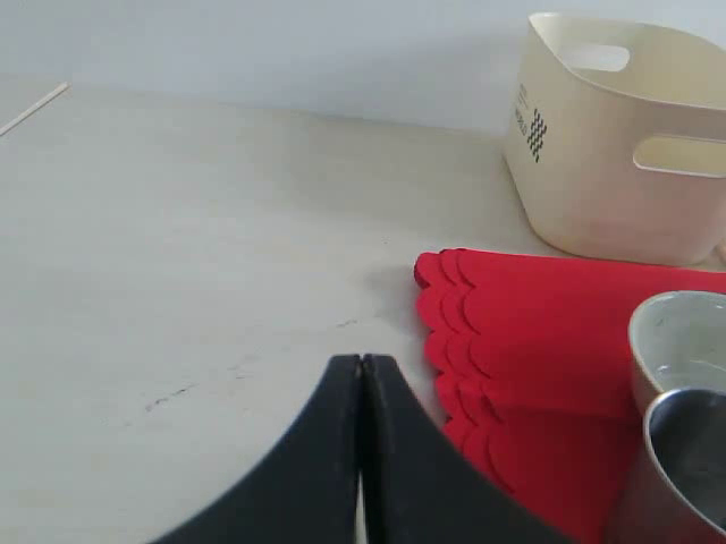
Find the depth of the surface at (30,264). 0.403 metres
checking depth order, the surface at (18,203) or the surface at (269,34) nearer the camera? The surface at (18,203)
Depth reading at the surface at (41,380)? 0.323 metres
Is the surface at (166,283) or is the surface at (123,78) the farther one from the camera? The surface at (123,78)
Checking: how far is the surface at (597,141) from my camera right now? 0.409 metres
